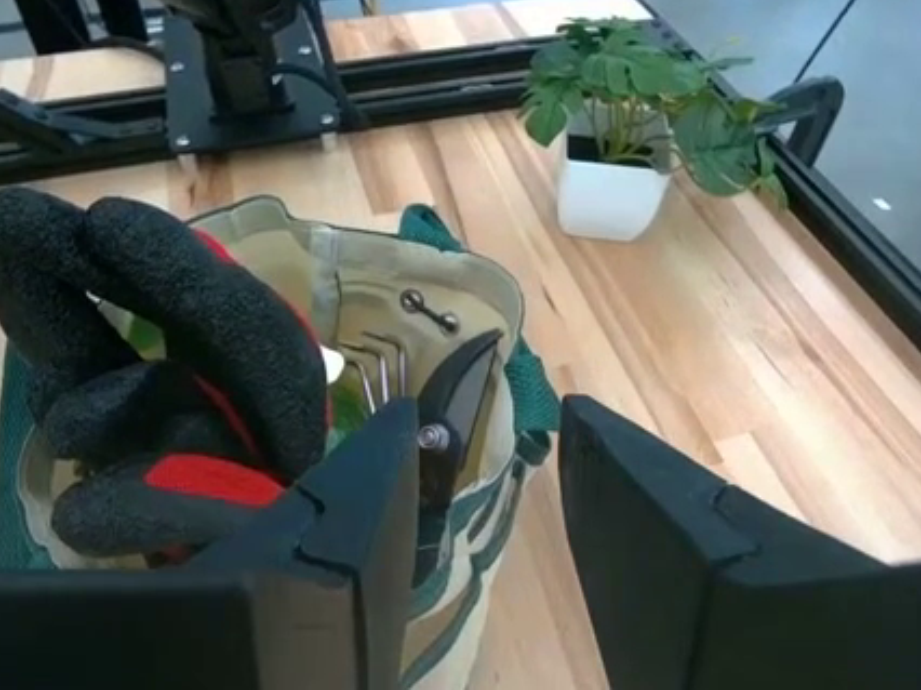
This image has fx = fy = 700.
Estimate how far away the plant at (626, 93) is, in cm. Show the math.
Actual span ≈ 13.6 cm
Opposite edges: (533, 67), (757, 131)
Span in the image = √((757 - 533)² + (131 - 67)²) = 233 px
Distance from the camera = focal length × actual span / span in the image = 700 × 13.6 / 233 = 40.9 cm
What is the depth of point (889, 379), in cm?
40.4
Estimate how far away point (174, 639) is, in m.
0.035
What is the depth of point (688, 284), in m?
0.452
